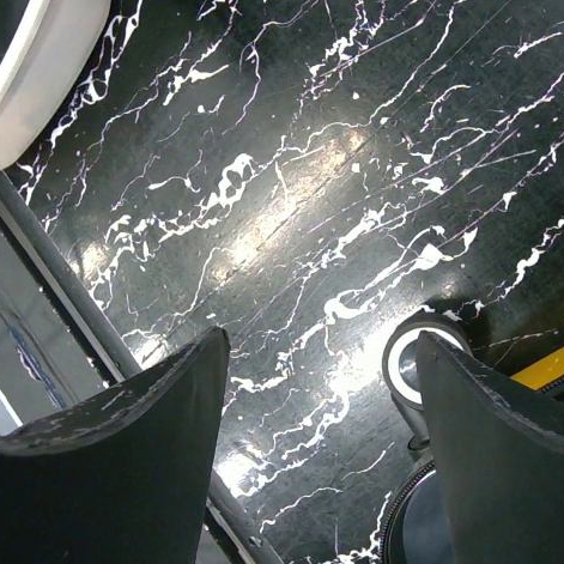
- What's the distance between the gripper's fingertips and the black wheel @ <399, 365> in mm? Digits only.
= 140
